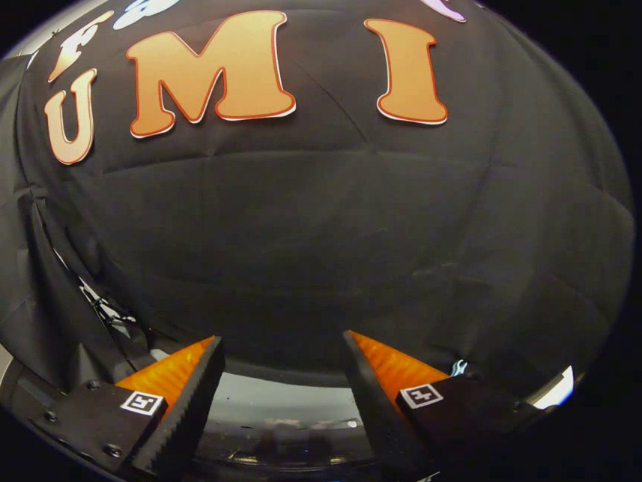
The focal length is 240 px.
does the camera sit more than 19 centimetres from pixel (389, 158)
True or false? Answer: True.
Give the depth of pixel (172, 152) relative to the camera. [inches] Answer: 16.4 inches.
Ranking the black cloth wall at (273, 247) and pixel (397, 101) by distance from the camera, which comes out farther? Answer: The black cloth wall at (273, 247).
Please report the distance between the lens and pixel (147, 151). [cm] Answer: 40.7 centimetres.
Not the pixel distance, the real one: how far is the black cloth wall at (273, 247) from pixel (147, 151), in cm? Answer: 40.1 centimetres.
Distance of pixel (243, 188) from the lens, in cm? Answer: 47.3 centimetres.
